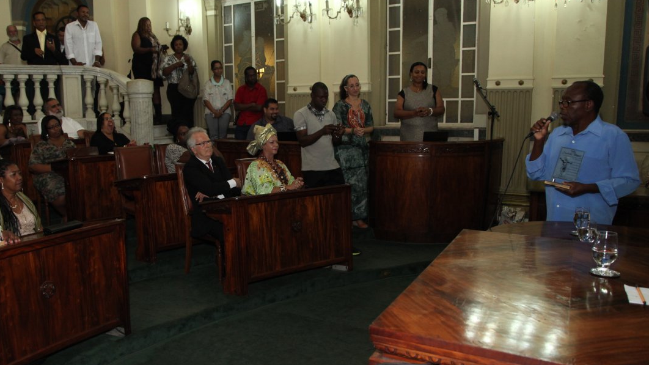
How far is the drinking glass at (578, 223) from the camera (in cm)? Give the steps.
Edge pixels: (581, 207), (577, 236)
True size ≈ 13.5 cm
Size in pixels = √((581 − 577)² + (236 − 207)²) = 29 px
Focal length ≈ 580 px
Distance from the camera = focal length × true size ÷ size in pixels = 580 × 13.5 ÷ 29 = 270.0 cm
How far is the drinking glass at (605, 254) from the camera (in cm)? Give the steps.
Edge pixels: (605, 230), (605, 277)
True size ≈ 17.1 cm
Size in pixels = 277 − 230 = 47 px
Distance from the camera = focal length × true size ÷ size in pixels = 580 × 17.1 ÷ 47 = 211.0 cm
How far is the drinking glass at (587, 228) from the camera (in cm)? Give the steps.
Edge pixels: (589, 214), (589, 243)
True size ≈ 13.1 cm
Size in pixels = 243 − 214 = 29 px
Distance from the camera = focal length × true size ÷ size in pixels = 580 × 13.1 ÷ 29 = 262.0 cm
